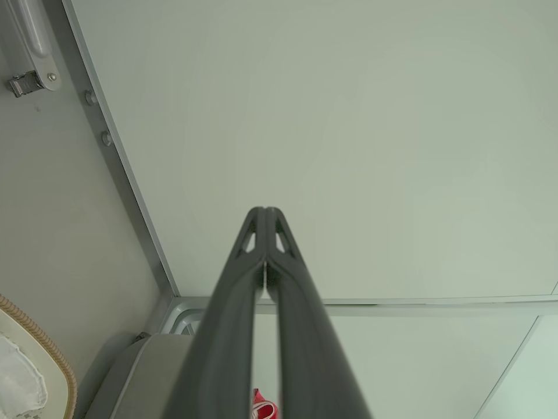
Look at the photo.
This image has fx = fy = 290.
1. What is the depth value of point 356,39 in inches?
19.0
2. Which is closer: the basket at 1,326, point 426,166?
basket at 1,326
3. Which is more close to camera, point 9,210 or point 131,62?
point 9,210
